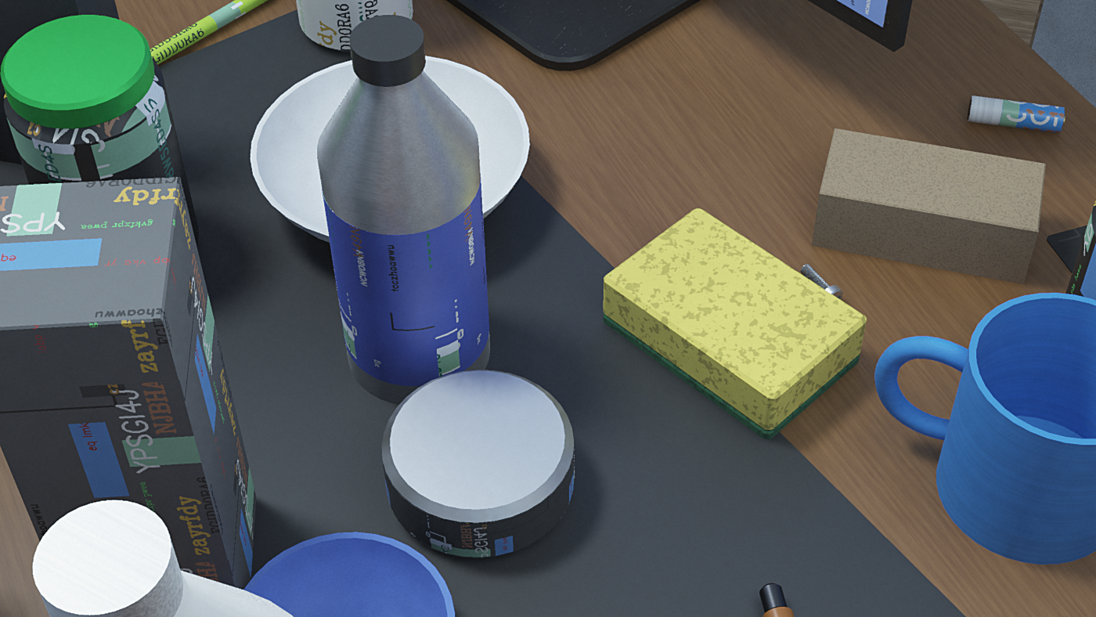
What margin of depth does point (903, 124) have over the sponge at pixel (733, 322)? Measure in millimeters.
About 142 mm further away.
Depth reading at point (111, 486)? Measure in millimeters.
Roughly 629 mm.
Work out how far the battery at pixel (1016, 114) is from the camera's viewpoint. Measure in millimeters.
Around 913 mm.
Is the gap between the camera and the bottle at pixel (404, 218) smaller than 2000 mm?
Yes
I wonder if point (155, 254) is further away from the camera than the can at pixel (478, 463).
No
